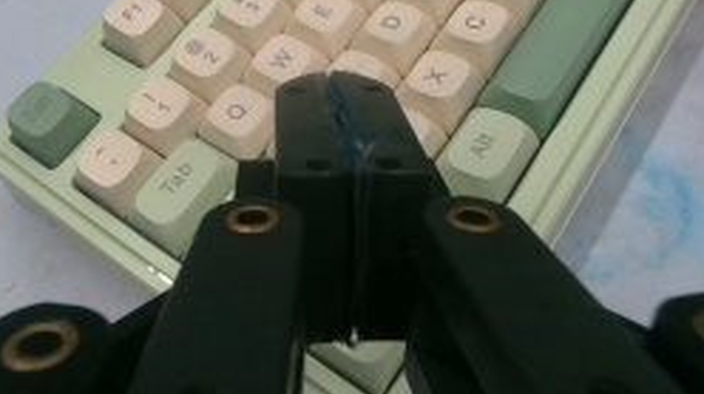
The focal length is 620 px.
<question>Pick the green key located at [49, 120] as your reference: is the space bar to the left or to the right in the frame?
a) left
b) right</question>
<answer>b) right</answer>
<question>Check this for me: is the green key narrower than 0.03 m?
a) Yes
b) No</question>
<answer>a) Yes</answer>
